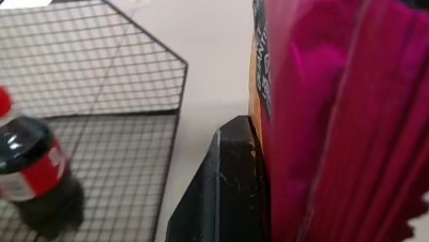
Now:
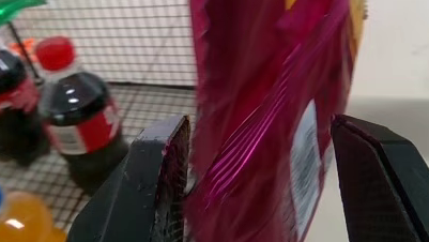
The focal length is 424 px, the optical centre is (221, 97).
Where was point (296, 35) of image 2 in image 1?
moved
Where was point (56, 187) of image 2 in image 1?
[9, 233]
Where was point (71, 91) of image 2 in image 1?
[11, 138]
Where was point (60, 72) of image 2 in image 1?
out of view
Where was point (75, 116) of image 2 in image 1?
[18, 162]
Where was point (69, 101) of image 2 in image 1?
[10, 147]
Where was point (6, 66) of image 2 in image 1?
out of view
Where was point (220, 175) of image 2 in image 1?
moved
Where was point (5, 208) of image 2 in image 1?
out of view
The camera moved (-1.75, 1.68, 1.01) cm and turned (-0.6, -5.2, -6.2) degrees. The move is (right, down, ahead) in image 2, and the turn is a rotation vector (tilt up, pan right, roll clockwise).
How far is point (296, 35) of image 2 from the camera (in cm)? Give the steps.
Same point in image 1: it moved, so can't triangulate
Depth ≈ 11.0 cm
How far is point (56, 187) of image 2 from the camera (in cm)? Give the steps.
Same point in image 1: (9, 233)
Lens distortion: small
Without the rotation = (9, 233) rotated by (0.6, 5.2, 6.2) degrees = (43, 202)
Parallax in y = 202 - 187 = 15 px
Pixels from centre = 202 - 97 = 105 px
Depth = (focal length * move down - pixels from centre * move ahead) / parallax = (424 * 1.68 - 105 * 1.01) / 15 = (712.32 - 106.05) / 15 = 606.27 / 15 = 40.4 cm
